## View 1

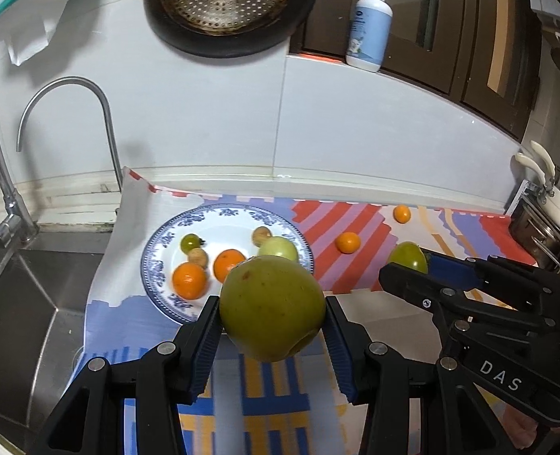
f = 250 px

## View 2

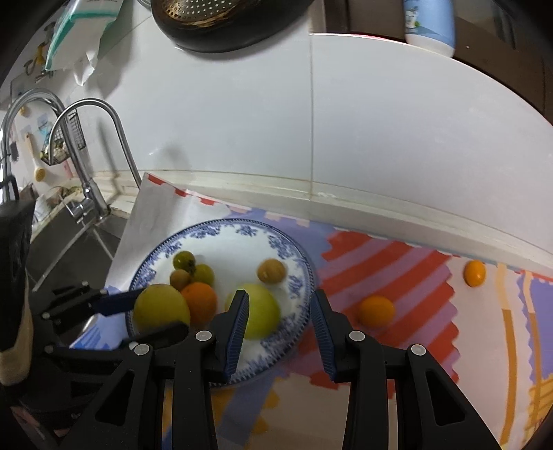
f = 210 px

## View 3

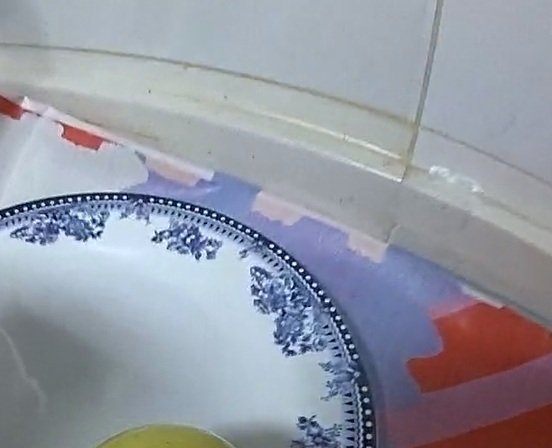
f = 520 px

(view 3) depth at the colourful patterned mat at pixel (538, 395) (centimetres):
17.9
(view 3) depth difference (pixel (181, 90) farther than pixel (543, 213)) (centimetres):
5.2
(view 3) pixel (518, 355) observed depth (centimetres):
19.0
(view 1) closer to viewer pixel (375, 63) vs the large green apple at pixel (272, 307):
large green apple at pixel (272, 307)
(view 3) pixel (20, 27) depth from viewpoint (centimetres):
26.6
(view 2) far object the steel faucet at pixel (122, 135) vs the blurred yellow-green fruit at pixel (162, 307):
steel faucet
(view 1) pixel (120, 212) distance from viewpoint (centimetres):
26.9
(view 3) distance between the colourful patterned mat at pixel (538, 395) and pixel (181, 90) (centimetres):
20.5
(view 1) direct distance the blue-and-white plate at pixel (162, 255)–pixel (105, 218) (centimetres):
16.9
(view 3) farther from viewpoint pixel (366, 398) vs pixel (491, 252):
pixel (491, 252)
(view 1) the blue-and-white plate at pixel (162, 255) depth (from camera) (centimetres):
29.0
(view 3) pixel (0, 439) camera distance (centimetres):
14.5
